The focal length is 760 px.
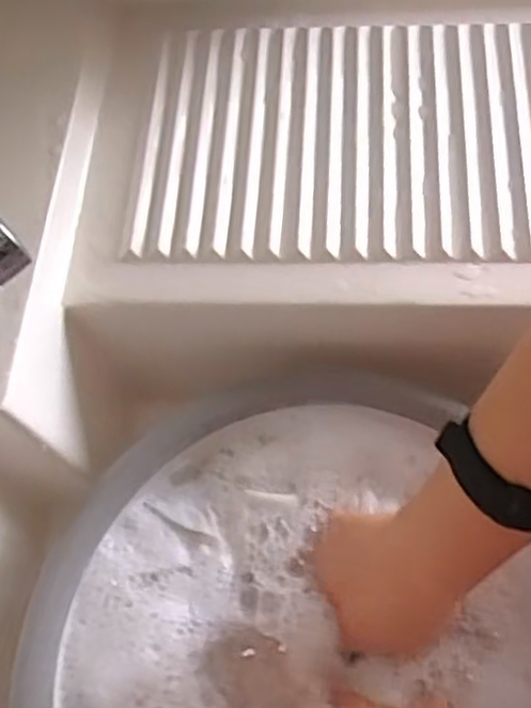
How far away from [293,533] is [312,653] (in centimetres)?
7.4

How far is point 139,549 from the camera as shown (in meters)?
0.538

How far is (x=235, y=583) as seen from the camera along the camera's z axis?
20.94 inches

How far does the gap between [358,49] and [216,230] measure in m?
0.204

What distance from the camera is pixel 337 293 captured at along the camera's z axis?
1.656ft

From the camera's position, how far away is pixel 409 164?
0.528m

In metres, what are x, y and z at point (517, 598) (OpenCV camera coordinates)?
(0.165, 0.156, 0.507)

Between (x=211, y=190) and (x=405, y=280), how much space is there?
159mm

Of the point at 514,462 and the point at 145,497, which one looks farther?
the point at 145,497

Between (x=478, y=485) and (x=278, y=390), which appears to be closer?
(x=478, y=485)

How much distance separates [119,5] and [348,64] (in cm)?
19.4

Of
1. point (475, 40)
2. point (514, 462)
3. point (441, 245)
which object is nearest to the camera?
point (514, 462)

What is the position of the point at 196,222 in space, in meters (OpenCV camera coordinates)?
(-0.049, -0.095, 0.537)

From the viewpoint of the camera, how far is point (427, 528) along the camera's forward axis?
45.5 centimetres

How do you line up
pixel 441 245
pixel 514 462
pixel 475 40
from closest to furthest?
pixel 514 462, pixel 441 245, pixel 475 40

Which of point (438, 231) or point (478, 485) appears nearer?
point (478, 485)

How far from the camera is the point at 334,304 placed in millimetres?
505

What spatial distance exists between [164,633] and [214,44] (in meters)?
0.437

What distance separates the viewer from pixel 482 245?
1.646 ft

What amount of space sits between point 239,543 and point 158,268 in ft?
0.647

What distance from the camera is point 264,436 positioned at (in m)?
0.559

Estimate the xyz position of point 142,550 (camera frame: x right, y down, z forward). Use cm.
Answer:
(-8.2, 12.9, 53.8)

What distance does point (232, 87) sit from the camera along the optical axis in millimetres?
592
